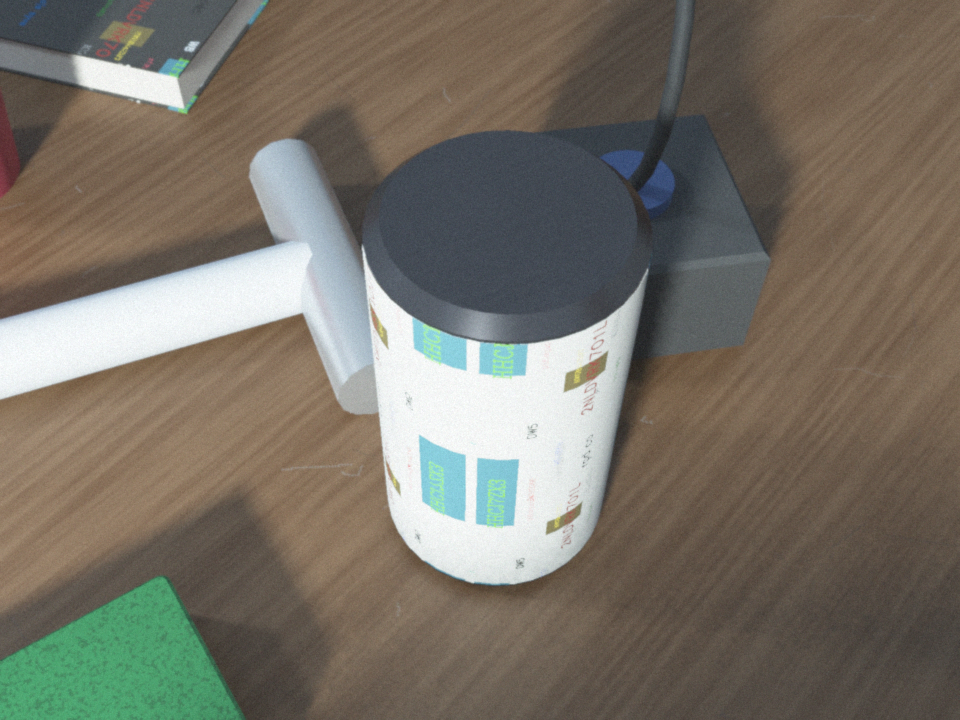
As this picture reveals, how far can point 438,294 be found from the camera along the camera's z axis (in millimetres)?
233

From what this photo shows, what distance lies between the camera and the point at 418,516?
1.001ft

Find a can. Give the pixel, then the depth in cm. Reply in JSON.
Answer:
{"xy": [502, 346], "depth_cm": 23.1}

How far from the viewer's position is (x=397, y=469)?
29.8 cm

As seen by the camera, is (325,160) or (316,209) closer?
(316,209)

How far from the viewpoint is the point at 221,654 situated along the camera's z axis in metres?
0.311

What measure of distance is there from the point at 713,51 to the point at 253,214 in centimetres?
21.4

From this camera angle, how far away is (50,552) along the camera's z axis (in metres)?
0.330

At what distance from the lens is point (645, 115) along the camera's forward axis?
0.456 meters

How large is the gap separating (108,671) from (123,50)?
0.268m

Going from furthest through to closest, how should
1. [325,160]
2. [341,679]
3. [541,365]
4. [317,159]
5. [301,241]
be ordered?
[325,160]
[317,159]
[301,241]
[341,679]
[541,365]

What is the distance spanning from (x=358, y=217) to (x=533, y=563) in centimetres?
16.5

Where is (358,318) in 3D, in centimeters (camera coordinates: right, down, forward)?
(-3.9, -1.3, 35.2)

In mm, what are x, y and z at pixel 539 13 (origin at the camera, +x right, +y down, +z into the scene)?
(27, -157, 498)

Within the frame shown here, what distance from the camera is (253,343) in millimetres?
379

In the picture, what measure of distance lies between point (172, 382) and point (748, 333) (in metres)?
0.198

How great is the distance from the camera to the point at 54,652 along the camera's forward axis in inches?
11.22

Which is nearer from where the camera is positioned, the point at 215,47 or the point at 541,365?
the point at 541,365
